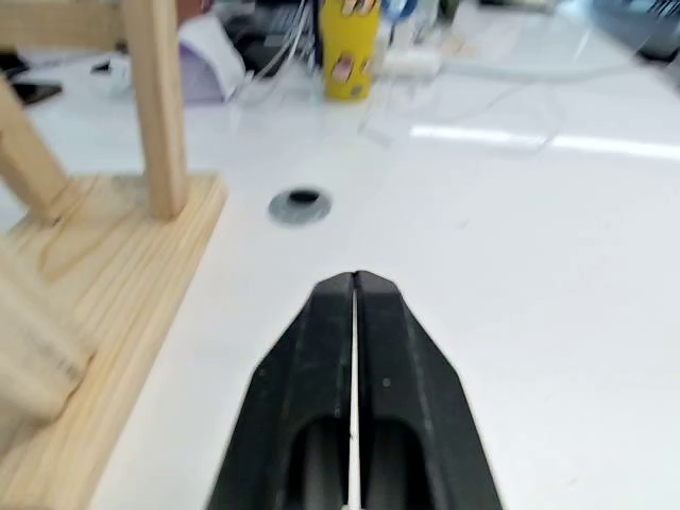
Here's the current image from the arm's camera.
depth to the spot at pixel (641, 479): 0.153 m
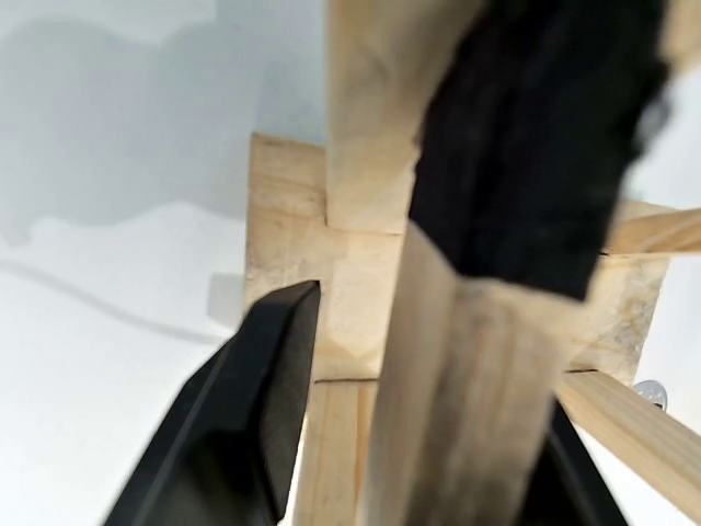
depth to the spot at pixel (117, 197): 0.138 m
